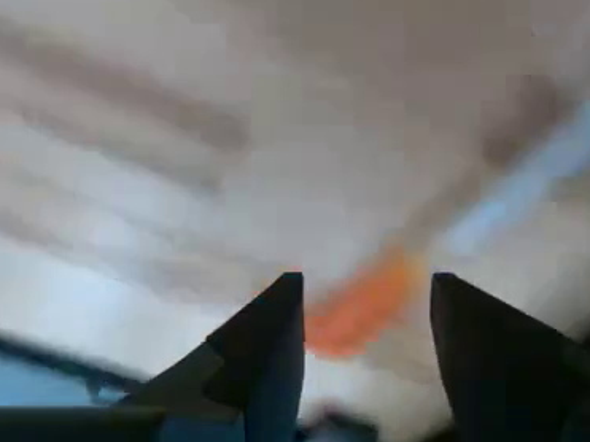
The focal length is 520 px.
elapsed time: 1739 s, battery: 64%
Distance of the point near 360,312 from the lens? A rough figure will do. -> 156 millimeters
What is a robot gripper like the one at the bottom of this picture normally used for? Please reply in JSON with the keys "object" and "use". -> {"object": "robot gripper", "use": "grasping and holding things"}
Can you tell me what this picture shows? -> A blurry close view of a pale surface with brownish streaks, an orange patch and a light blue streak, with two black gripper fingers in front.
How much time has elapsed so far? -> 1739 s
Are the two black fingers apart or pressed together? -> Apart
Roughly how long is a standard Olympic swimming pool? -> 50 metres
how far apart the point near 360,312 and the point at 129,102
A rough figure will do. -> 88 millimeters
